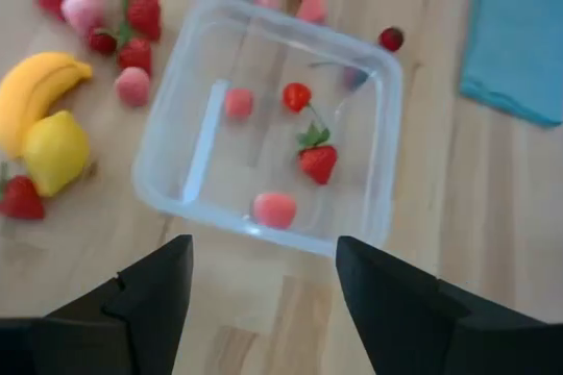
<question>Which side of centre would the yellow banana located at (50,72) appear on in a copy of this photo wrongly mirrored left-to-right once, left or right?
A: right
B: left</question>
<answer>A: right</answer>
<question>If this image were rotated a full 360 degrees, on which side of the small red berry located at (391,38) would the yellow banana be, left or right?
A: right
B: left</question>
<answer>B: left</answer>
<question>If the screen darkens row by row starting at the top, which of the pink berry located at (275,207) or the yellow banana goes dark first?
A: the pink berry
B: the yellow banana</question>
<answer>B: the yellow banana</answer>
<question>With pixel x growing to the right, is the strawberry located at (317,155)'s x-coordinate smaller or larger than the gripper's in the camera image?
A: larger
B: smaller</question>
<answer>A: larger</answer>
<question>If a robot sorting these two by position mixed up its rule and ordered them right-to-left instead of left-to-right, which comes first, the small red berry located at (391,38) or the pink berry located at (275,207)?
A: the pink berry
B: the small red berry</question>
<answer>B: the small red berry</answer>
